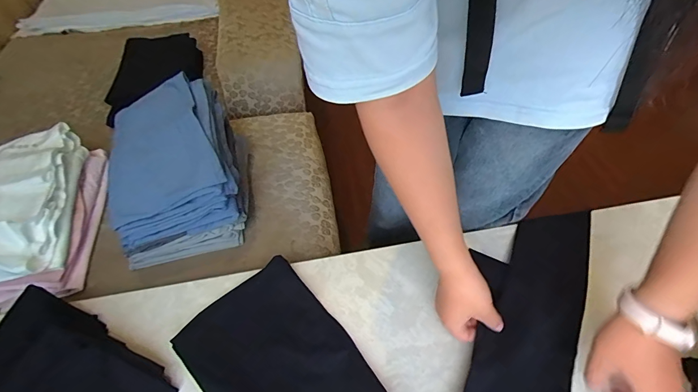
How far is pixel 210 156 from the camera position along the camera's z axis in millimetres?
545

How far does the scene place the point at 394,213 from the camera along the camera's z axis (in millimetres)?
621

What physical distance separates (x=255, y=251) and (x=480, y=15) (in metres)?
0.476

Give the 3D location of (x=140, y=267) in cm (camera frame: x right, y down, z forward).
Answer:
(-34.6, 11.9, 59.9)

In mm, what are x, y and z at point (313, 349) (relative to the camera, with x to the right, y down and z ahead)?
(-45, 192, 453)

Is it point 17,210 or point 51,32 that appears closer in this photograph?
point 17,210

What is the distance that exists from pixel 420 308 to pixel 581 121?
0.971ft

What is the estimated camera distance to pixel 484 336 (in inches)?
16.78

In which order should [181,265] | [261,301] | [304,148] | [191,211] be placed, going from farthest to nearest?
[304,148]
[181,265]
[191,211]
[261,301]

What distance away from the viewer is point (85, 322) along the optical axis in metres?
0.482

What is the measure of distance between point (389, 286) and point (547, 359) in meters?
0.206

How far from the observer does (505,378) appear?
398mm

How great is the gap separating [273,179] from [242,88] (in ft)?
0.892

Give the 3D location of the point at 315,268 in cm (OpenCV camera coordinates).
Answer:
(-5.0, 10.7, 53.6)

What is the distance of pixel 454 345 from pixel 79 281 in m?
0.584

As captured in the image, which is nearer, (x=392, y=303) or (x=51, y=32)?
(x=392, y=303)

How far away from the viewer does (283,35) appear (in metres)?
0.899

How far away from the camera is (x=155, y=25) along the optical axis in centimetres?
120.1

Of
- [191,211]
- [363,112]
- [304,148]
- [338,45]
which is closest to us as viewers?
[338,45]

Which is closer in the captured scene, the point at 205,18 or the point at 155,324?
the point at 155,324

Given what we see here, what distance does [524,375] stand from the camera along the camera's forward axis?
404 mm

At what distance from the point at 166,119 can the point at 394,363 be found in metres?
0.509

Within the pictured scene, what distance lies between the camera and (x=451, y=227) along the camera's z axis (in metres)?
0.369
